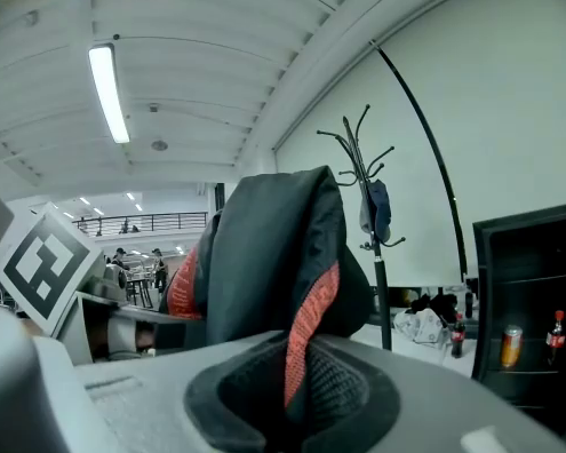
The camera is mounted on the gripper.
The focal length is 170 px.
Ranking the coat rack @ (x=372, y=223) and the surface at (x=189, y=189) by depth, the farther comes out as the surface at (x=189, y=189).
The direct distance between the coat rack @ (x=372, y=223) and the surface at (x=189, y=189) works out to 688 cm.
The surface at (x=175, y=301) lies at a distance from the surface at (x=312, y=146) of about 188 cm.
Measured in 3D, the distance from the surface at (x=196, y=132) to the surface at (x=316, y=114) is 169 cm.
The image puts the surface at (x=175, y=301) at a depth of 13 cm.
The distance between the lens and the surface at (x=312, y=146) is 173 cm.
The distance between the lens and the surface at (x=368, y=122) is 113 cm.
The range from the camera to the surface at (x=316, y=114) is 167 cm.
